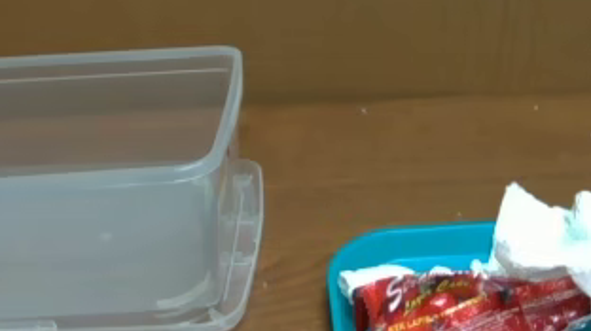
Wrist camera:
Question: Work out how far the surface at (319,99) is from the camera's viewpoint. Answer in m.
Answer: 0.627 m

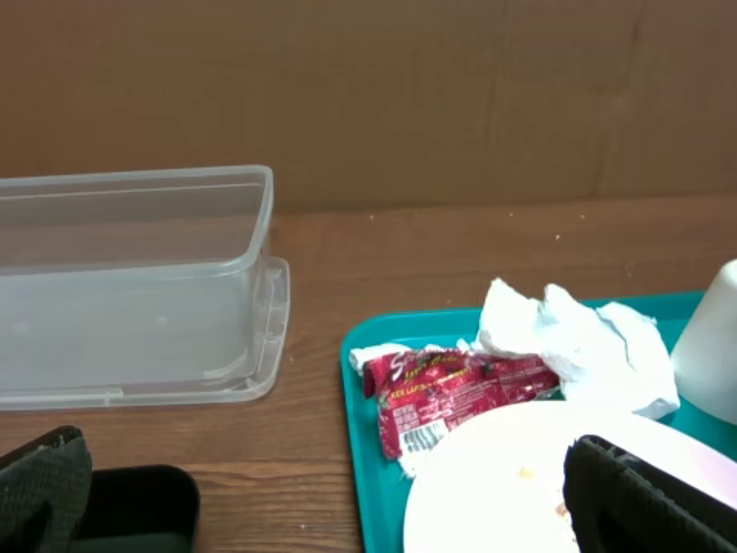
Question: Work out how far the surface at (148,420) is from the camera's viewpoint. Answer in m.
Answer: 0.320 m

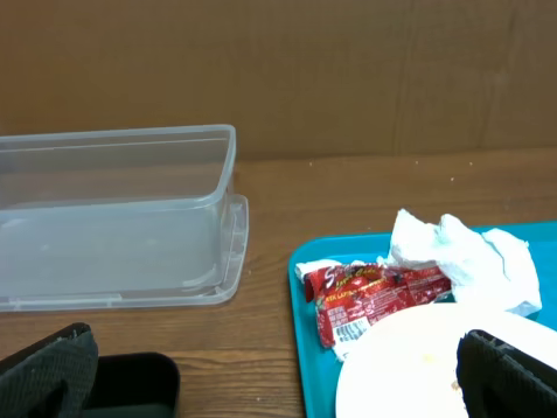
Question: Work out how far the surface at (411,388) is from the camera's viewpoint. Answer in m.
Answer: 0.252 m

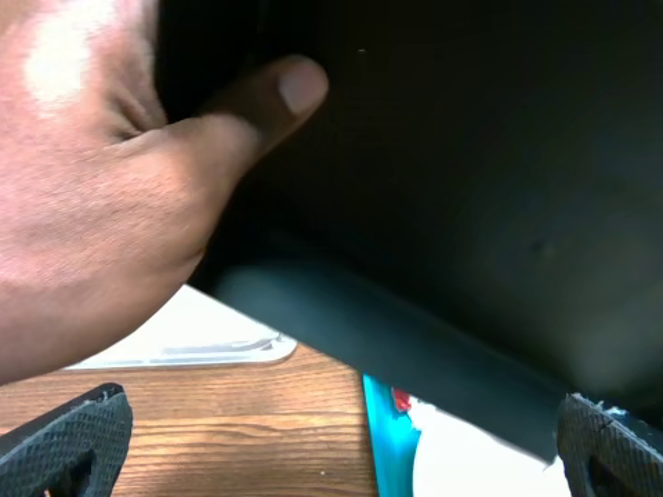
Question: Work out how far the surface at (263,120) is from the camera's viewpoint. Answer in m.
Answer: 0.110 m

